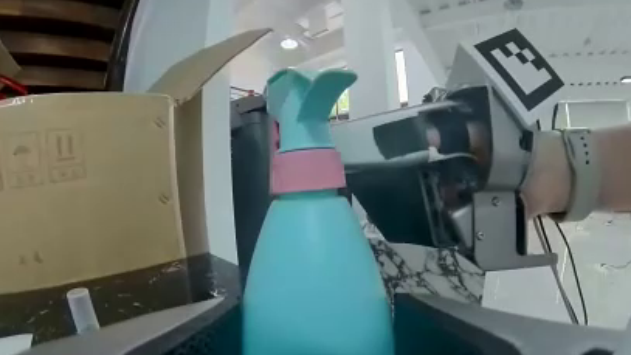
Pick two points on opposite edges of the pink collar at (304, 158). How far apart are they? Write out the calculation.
Physical size ≈ 2.5 cm
Edges: (272, 158), (340, 158)
Size in the image = 340 - 272 = 68 px
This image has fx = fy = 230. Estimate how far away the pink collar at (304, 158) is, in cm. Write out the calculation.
Distance = focal length * physical size / size in the image = 230 * 2.5 / 68 = 8.5 cm
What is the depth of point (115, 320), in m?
0.185
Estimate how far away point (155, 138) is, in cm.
32.0
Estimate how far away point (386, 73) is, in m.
1.128
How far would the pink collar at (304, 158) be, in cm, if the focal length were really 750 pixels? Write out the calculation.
Distance = focal length * physical size / size in the image = 750 * 2.5 / 68 = 27.6 cm
